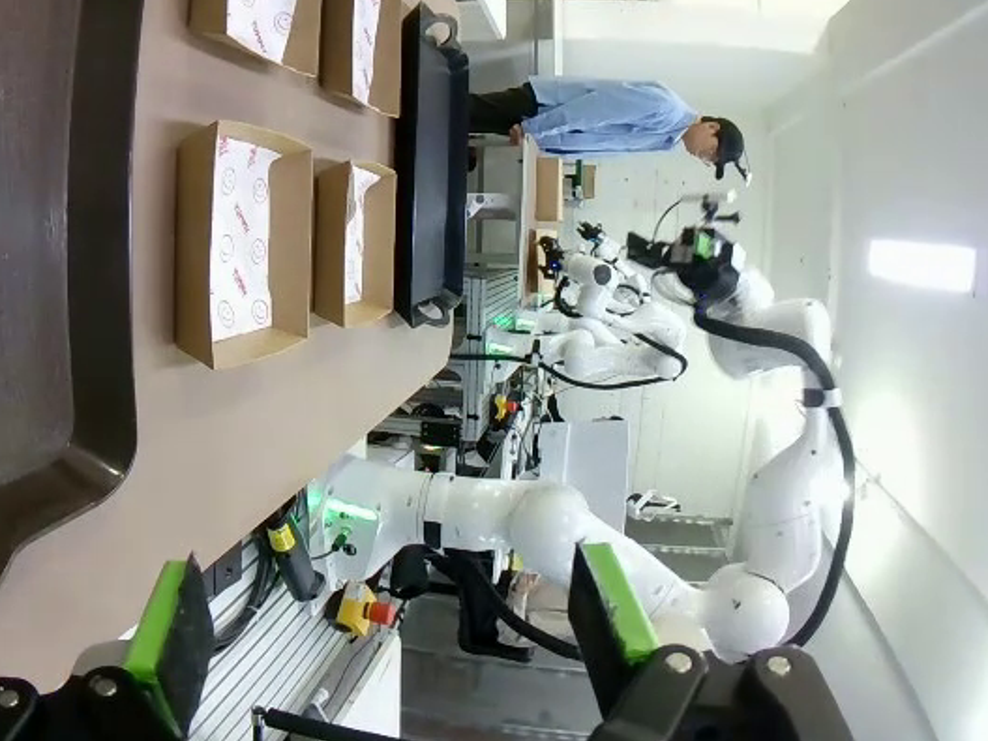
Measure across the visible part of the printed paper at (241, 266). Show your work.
Real size ≈ 13.0 cm
Edges: (238, 334), (247, 142)
Apparent size = √((247 − 238)² + (334 − 142)²) = 192 px
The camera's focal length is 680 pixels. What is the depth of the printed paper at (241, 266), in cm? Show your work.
Depth = focal length × real size ÷ apparent size = 680 × 13.0 ÷ 192 = 46.0 cm
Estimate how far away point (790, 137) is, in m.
4.044
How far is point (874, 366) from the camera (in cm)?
295.7
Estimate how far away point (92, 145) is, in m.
0.286
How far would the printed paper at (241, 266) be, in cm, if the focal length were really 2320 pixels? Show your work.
Depth = focal length × real size ÷ apparent size = 2320 × 13.0 ÷ 192 = 157.1 cm
